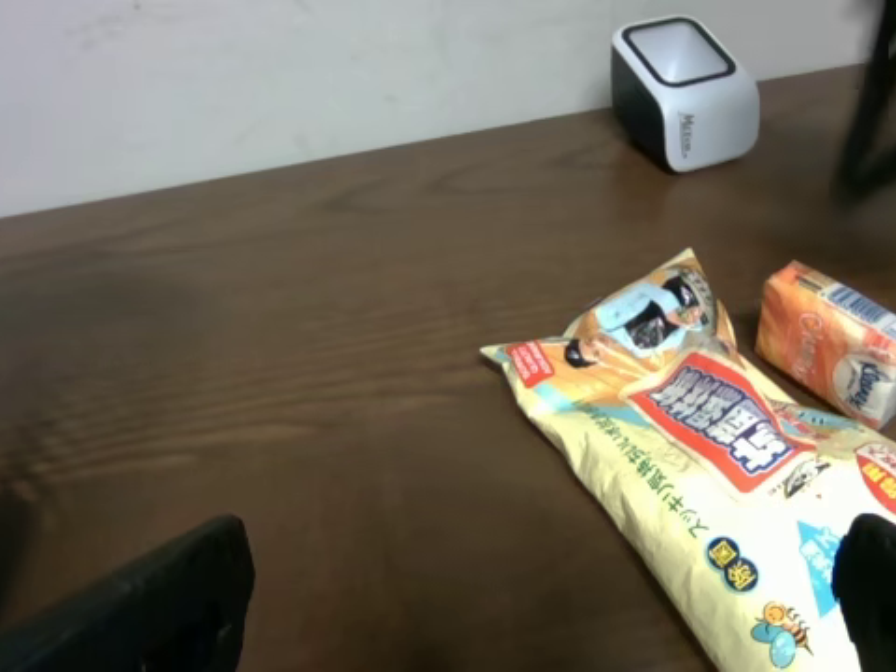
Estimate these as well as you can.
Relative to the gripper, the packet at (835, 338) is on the right.
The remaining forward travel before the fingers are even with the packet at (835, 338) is 18 cm.
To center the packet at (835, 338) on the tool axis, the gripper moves 14 cm right and 5 cm down.
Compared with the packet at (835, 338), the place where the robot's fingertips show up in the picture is lower.
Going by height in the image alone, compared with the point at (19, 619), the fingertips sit higher.
